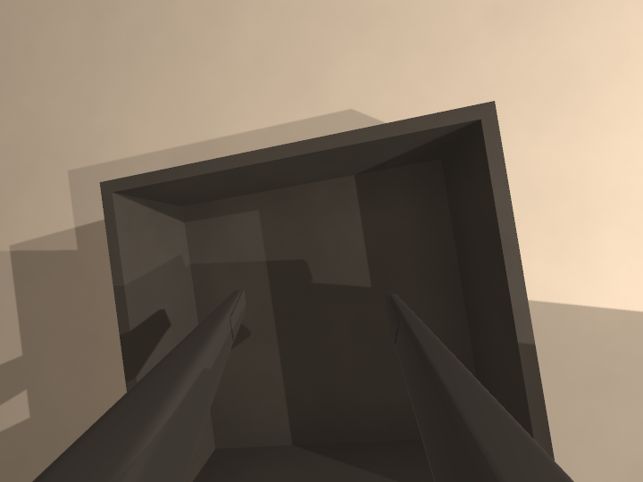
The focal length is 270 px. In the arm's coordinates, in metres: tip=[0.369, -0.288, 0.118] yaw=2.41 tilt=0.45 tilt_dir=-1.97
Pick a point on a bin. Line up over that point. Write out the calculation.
Bin: at (329, 290)
Spot straight below the gripper: (327, 285)
Error right in the image ≈ 0.001 m
Error up in the image ≈ -0.004 m
Image right, in the arm's axes = (cos(yaw), sin(yaw)) = (cos(2.41), sin(2.41)) = (-0.744, 0.668)
Image up, in the arm's axes = (-sin(yaw), cos(yaw)) = (-0.668, -0.744)
Move = error right × image right + error up × image up = 0.001 × (-0.744, 0.668) + (-0.004) × (-0.668, -0.744) = (0.002, 0.004) m
Goal = tip + move = (0.369, -0.288) + (0.002, 0.004) = (0.371, -0.284) m
Distance to move = √(0.002² + 0.004²) = 0.004 m
Already lined up (within 0.02 m)? 0.004 < 0.02, so yes
